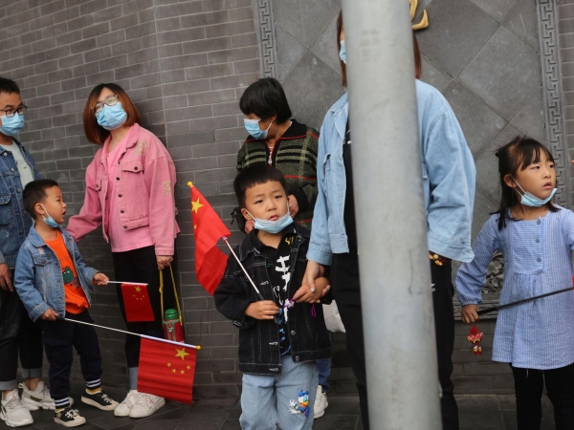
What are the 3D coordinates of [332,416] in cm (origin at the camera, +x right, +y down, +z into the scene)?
(29, 130, 495)

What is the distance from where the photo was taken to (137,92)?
18.7ft

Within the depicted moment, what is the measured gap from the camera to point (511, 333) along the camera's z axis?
12.6 feet

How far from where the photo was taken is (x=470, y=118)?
5.02 metres

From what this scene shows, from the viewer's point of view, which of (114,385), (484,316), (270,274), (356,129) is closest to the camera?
(356,129)

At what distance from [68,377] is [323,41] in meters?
2.90

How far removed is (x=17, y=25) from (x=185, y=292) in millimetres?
2765

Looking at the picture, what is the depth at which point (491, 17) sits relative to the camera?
4933 mm

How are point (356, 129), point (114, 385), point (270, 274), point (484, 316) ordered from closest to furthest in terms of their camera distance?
point (356, 129)
point (270, 274)
point (484, 316)
point (114, 385)

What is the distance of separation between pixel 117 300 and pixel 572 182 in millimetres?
3498

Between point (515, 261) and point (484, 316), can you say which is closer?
point (515, 261)

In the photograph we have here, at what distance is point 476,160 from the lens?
5050 millimetres

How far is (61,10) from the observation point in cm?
616

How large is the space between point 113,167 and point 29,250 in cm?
79

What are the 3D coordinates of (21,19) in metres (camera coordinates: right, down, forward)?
(-2.20, -1.62, 6.47)

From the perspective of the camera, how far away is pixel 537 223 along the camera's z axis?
3.79 metres

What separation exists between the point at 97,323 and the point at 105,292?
287mm

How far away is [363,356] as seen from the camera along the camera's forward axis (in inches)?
126

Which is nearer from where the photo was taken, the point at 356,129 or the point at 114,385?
the point at 356,129

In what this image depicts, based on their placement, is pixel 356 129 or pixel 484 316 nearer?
pixel 356 129

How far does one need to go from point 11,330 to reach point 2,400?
52 centimetres

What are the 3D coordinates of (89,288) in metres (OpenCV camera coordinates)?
(-1.53, 0.57, 6.00)

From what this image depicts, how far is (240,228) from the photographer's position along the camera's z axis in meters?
5.08
